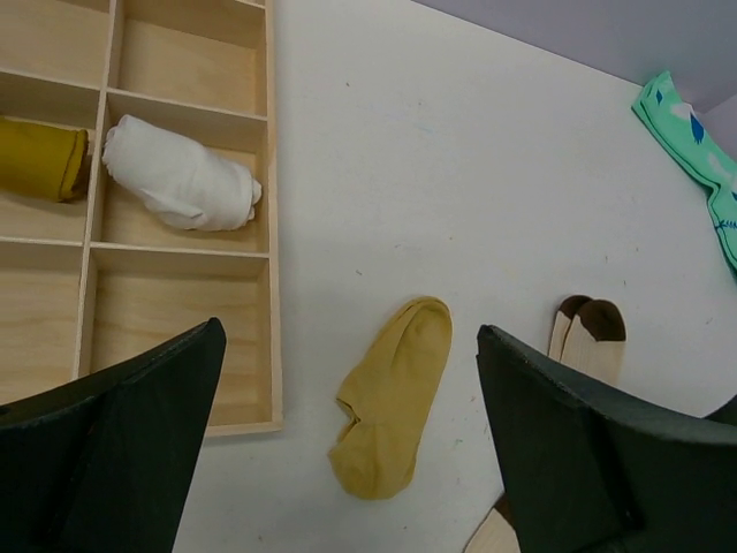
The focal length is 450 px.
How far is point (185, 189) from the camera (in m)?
0.30
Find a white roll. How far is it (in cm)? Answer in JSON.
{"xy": [182, 179], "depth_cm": 29.4}
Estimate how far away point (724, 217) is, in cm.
64.0
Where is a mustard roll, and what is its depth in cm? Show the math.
Location: (39, 158)
Edges: (36, 197), (48, 126)
Size in pixels = √((48 - 36)² + (197 - 126)²) = 72 px
Actual size ≈ 4.5 cm
Distance from the camera = focal length · actual size / size in pixels = 450 · 4.5 / 72 = 28.1 cm
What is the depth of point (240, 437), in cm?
30.8
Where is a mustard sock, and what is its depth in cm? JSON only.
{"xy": [392, 396], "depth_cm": 34.9}
